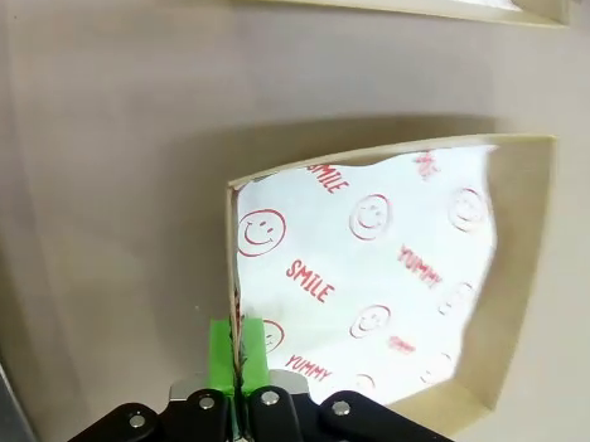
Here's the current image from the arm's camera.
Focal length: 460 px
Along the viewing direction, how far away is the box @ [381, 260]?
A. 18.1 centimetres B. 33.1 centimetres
A.

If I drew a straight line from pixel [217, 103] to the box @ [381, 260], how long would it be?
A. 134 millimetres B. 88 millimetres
B.

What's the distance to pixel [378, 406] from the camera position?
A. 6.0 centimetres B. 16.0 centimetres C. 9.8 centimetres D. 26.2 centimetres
C.

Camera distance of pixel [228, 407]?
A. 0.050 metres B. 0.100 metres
B.

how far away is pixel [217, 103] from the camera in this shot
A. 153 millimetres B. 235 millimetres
A.

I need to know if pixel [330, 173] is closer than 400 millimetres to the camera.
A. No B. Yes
B.

